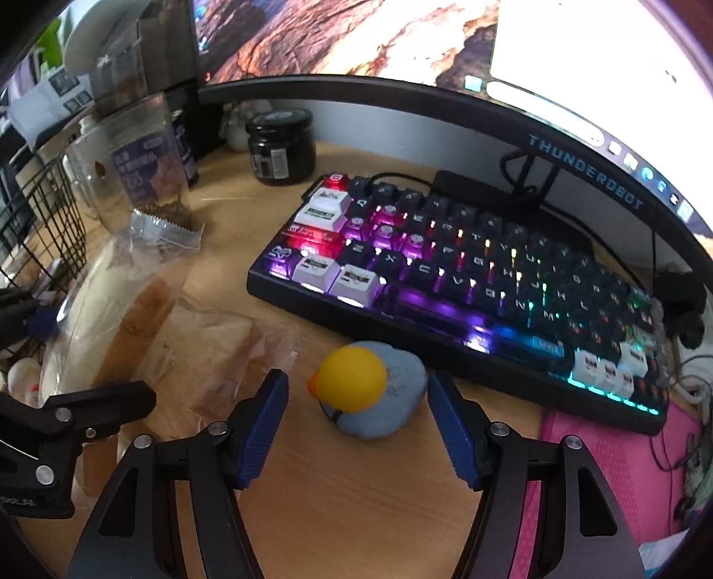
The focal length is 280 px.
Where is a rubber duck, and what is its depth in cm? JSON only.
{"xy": [367, 386], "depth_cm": 9.6}
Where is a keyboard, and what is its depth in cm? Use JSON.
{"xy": [496, 304], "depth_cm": 12.9}
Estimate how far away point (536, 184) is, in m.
0.203
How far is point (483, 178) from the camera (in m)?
0.255
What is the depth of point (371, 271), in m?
0.144
